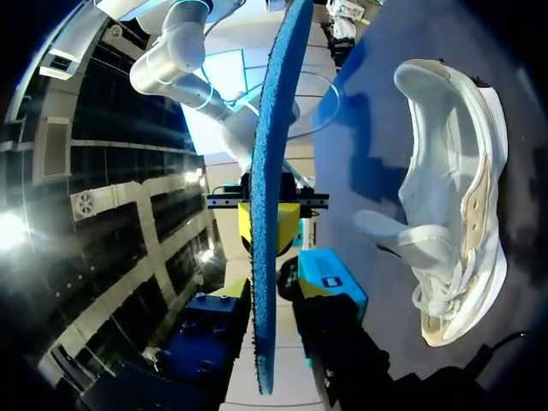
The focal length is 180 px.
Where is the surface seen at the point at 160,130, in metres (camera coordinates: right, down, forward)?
(-2.943, -2.080, 3.765)

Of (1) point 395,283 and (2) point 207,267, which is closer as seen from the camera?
(1) point 395,283

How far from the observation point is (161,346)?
2850 mm

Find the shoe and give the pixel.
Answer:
(454,215)

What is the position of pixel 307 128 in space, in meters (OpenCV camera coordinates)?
(0.439, -1.008, 2.072)

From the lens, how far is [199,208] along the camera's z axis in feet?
18.21

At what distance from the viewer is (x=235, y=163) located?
7.444 feet

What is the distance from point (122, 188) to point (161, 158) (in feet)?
4.71

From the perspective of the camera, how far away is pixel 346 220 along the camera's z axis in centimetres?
54.7

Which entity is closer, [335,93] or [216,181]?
[335,93]

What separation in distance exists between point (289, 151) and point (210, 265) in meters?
4.95

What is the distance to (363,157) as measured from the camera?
396 millimetres

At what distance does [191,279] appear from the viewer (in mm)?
4904

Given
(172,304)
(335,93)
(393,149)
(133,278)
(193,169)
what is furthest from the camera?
(193,169)

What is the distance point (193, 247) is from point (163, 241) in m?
1.32

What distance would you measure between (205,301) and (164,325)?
5.19 metres

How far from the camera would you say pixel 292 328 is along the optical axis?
75.74 inches

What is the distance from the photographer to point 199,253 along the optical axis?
5485 millimetres
